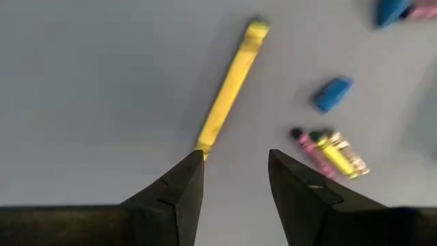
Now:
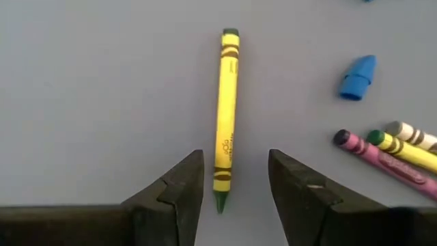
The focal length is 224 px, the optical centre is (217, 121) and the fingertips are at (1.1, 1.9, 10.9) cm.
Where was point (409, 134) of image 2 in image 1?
[336, 139]
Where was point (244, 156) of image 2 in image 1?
[223, 137]
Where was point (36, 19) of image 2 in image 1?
out of view
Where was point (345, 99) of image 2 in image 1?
[314, 108]
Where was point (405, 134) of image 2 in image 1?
[334, 138]
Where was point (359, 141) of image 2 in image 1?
[308, 138]
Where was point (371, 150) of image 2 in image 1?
[311, 145]
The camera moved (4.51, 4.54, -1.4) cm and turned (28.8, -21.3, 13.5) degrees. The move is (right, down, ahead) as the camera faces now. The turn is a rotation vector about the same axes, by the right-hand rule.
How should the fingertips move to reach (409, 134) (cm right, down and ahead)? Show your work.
Match in image 1: (336, 139)
Lens distortion: small
With the camera's turn undone = (336, 139) rotated by (-28.8, 21.3, -13.5) degrees = (541, 240)
Parallax in x = 541 − 409 = 132 px
Pixels from centre = 541 − 217 = 324 px
Depth = (focal length × move right − pixels from centre × move ahead) / parallax = (224 × 4.51 − 324 × (-1.4)) / 132 = (1010.24 − (-453.6)) / 132 = 1463.84 / 132 = 11.1 cm
Right of the camera ≈ 9.7 cm
Down from the camera ≈ 0.7 cm
Offset = (right, down, depth) − fingertips = (9.7, 0.7, 11.1) − (1.1, 1.9, 10.9) = (8.6, -1.2, 0.2) cm
Between the fingers? no
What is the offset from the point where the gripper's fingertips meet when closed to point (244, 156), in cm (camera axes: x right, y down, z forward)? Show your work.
Match in image 1: (223, 137)
Lens distortion: small
With the camera's turn undone = (223, 137) rotated by (-28.8, 21.3, -13.5) degrees = (344, 260)
Parallax in y = 260 − 156 = 104 px
Pixels from centre = 260 − 121 = 139 px
Depth = (focal length × move down − pixels from centre × move ahead) / parallax = (224 × 4.54 − 139 × (-1.4)) / 104 = (1016.96 − (-194.6)) / 104 = 1211.56 / 104 = 11.6 cm
Right of the camera = (x − centre x) × depth / focal length = (244 − 217) × 11.6 / 224 = 1.4 cm
Down from the camera = (y − centre y) × depth / focal length = (156 − 121) × 11.6 / 224 = 1.8 cm
Offset = (right, down, depth) − fingertips = (1.4, 1.8, 11.6) − (1.1, 1.9, 10.9) = (0.3, -0.1, 0.7) cm
Between the fingers? maybe
